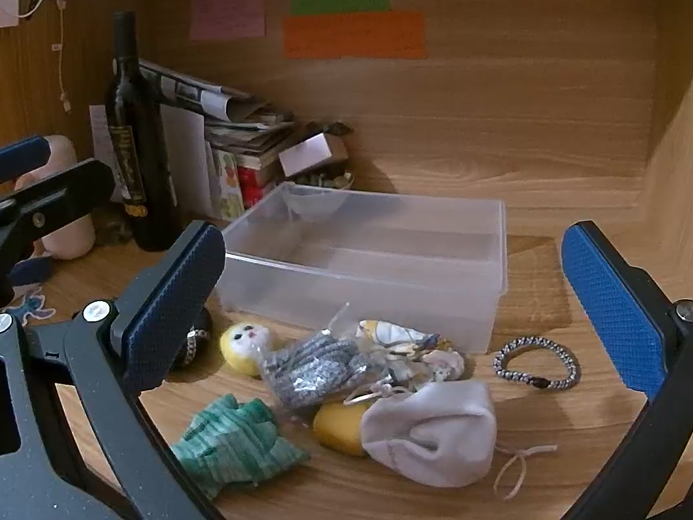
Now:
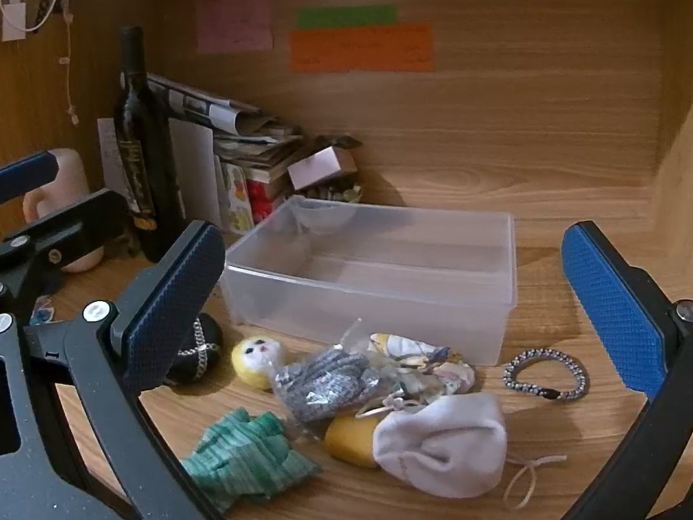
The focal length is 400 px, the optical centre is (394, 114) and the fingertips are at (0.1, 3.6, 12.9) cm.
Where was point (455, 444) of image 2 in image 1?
[444, 432]
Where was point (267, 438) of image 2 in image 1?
[255, 425]
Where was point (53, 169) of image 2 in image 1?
[45, 154]
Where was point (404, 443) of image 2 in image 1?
[392, 430]
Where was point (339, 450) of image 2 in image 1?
[327, 437]
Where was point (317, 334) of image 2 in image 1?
[306, 320]
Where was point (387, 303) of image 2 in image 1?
[376, 289]
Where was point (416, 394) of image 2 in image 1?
[404, 381]
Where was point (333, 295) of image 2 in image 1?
[322, 281]
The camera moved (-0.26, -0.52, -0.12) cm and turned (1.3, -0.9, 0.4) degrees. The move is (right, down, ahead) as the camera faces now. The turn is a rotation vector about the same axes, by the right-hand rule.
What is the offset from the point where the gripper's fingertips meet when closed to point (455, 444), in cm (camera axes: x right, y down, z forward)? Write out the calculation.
Same point in image 1: (444, 432)
Lens distortion: too large to triangulate
Depth by eye: about 15.5 cm
Right of the camera: about 3.2 cm
Down from the camera: about 17.4 cm
From the fingertips = (right, down, depth) - fingertips = (3.2, 17.4, 15.5) - (0.1, 3.6, 12.9) = (3.1, 13.8, 2.6) cm
Between the fingers? no
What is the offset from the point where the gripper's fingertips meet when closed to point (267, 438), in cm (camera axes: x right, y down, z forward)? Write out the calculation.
Same point in image 1: (255, 425)
Lens distortion: too large to triangulate
Depth by eye: about 18.7 cm
Right of the camera: about -8.4 cm
Down from the camera: about 21.2 cm
From the fingertips = (right, down, depth) - fingertips = (-8.4, 21.2, 18.7) - (0.1, 3.6, 12.9) = (-8.5, 17.6, 5.8) cm
Between the fingers? no
